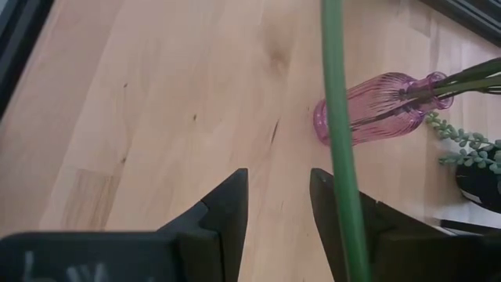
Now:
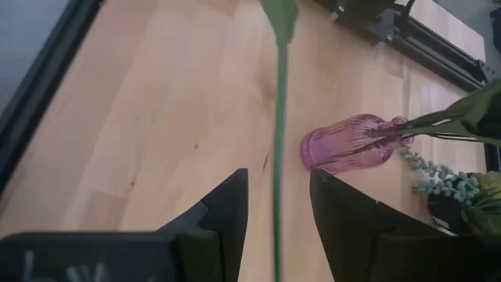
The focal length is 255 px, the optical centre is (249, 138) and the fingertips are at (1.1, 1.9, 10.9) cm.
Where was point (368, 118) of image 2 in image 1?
[396, 77]
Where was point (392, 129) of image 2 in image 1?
[427, 88]
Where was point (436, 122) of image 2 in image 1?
[491, 73]
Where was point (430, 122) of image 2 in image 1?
[484, 73]
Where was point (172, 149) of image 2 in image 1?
[167, 121]
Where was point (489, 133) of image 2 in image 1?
out of view
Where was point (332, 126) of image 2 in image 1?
[350, 90]
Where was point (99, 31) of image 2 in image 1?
out of view
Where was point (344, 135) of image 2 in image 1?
[365, 99]
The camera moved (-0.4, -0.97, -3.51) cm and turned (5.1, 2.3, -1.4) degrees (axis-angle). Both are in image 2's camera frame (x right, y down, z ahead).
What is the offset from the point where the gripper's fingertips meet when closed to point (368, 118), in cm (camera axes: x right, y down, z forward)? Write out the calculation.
Match in image 1: (396, 77)
Lens distortion: small
Corrected for the turn = (396, 77) rotated by (-5.1, -2.3, 1.4) degrees = (382, 105)
Parallax in x = 382 - 368 = 14 px
Pixels from centre = 382 - 249 = 133 px
Depth = (focal length · move right - pixels from centre · move ahead) / parallax = (255 · (-0.4) - 133 · (-3.51)) / 14 = (-102 - (-466.83)) / 14 = 364.83 / 14 = 26.1 cm
Right of the camera = (x - centre x) · depth / focal length = (368 - 249) · 26.1 / 255 = 12.2 cm
Down from the camera = (y - centre y) · depth / focal length = (118 - 138) · 26.1 / 255 = -2.0 cm
From the fingertips = (right, down, depth) - fingertips = (12.2, -2.0, 26.1) - (1.1, 1.9, 10.9) = (11.1, -3.9, 15.2) cm
Would the fingertips close on that exact spot? no
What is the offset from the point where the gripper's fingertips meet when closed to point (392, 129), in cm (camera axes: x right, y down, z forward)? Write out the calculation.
Match in image 1: (427, 88)
Lens distortion: small
Corrected for the turn = (427, 88) rotated by (-5.1, -2.3, 1.4) degrees = (411, 116)
Parallax in x = 411 - 392 = 19 px
Pixels from centre = 411 - 249 = 162 px
Depth = (focal length · move right - pixels from centre · move ahead) / parallax = (255 · (-0.4) - 162 · (-3.51)) / 19 = (-102 - (-568.62)) / 19 = 466.62 / 19 = 24.6 cm
Right of the camera = (x - centre x) · depth / focal length = (392 - 249) · 24.6 / 255 = 13.8 cm
Down from the camera = (y - centre y) · depth / focal length = (129 - 138) · 24.6 / 255 = -0.9 cm
From the fingertips = (right, down, depth) - fingertips = (13.8, -0.9, 24.6) - (1.1, 1.9, 10.9) = (12.7, -2.8, 13.7) cm
Would the fingertips close on that exact spot? no
